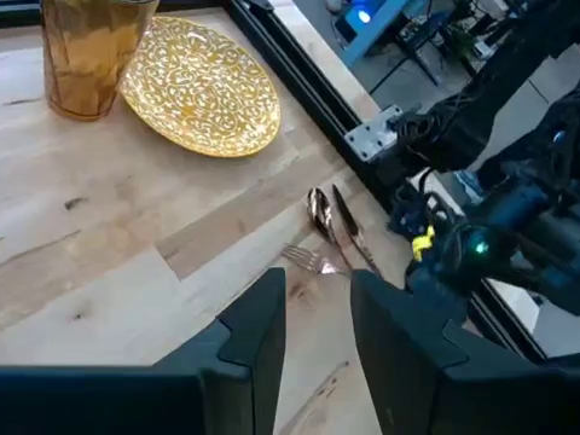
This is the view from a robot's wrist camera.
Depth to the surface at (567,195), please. roughly 325 mm
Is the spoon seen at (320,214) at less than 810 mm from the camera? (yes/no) yes
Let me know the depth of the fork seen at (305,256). roughly 469 mm
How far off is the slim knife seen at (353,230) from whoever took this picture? roughly 535 mm
